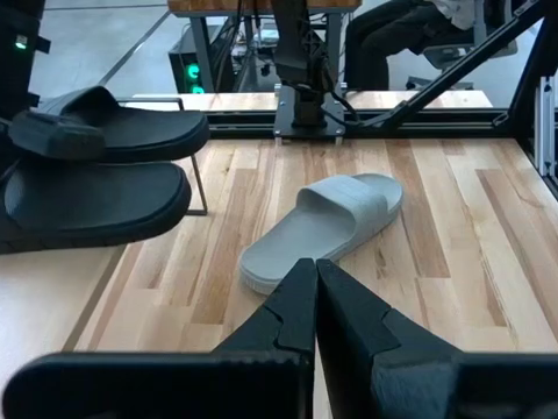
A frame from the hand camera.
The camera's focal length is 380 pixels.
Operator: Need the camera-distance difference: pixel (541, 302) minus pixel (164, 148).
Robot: 177 mm
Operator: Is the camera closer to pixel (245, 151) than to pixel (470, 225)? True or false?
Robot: False
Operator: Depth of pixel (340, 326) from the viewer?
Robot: 74 mm
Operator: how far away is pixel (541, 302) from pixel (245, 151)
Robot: 492 mm
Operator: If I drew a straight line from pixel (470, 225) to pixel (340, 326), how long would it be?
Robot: 513 mm
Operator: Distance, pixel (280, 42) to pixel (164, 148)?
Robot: 414 mm
